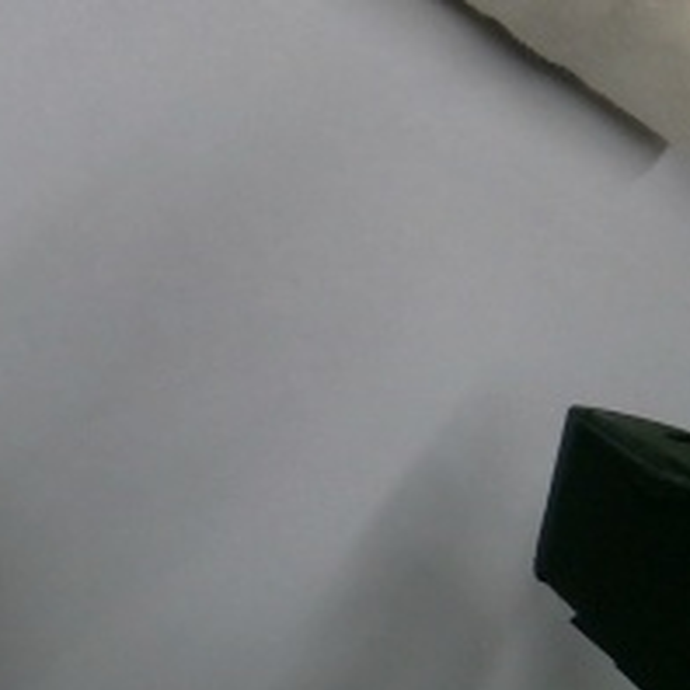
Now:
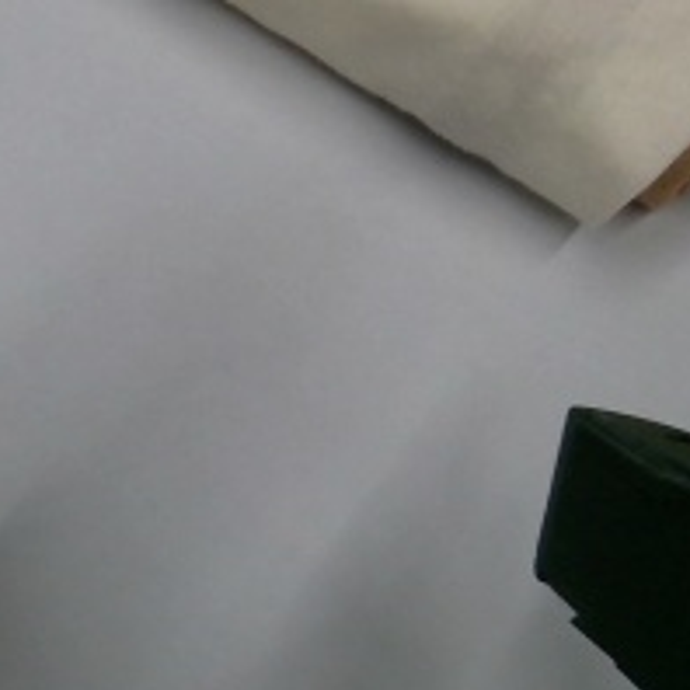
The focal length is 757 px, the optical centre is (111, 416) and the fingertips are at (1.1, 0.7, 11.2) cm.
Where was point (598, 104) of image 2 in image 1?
out of view
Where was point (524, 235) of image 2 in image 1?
[606, 152]
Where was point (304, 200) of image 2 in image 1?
[376, 106]
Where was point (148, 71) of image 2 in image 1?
out of view
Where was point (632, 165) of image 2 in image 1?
out of view
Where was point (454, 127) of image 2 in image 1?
[540, 34]
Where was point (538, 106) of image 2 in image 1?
[640, 12]
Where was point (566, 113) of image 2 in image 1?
[671, 21]
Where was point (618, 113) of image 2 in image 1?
out of view
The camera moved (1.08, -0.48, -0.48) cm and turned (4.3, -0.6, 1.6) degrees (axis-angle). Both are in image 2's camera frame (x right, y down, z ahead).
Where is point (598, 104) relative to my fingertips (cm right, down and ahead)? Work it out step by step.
Same point in image 1: out of view, so can't triangulate
Estimated depth ≈ 12.1 cm
Right of the camera ≈ 7.9 cm
Down from the camera ≈ -5.1 cm
Offset = (right, down, depth) − fingertips = (7.9, -5.1, 12.1) − (1.1, 0.7, 11.2) = (6.8, -5.8, 0.9) cm
Is that point where the fingertips would close? no
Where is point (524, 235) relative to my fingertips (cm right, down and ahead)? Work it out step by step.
Same point in image 1: (606, 152)
Lens distortion: small
Without the rotation = (606, 152) rotated by (-4.3, 0.6, -1.6) degrees = (599, 199)
Disparity in x = 599 − 524 = 75 px
Pixels from centre = 599 − 111 = 488 px
Depth = (focal length × move right − pixels from centre × move ahead) / disparity = (757 × 1.08 − 488 × (-0.48)) / 75 = (817.56 − (-234.24)) / 75 = 1051.8 / 75 = 14.0 cm
Right of the camera = (x − centre x) × depth / focal length = (524 − 111) × 14.0 / 757 = 7.6 cm
Down from the camera = (y − centre y) × depth / focal length = (235 − 416) × 14.0 / 757 = -3.3 cm
Offset = (right, down, depth) − fingertips = (7.6, -3.3, 14.0) − (1.1, 0.7, 11.2) = (6.5, -4.0, 2.8) cm
Is that point where the fingertips would close? no
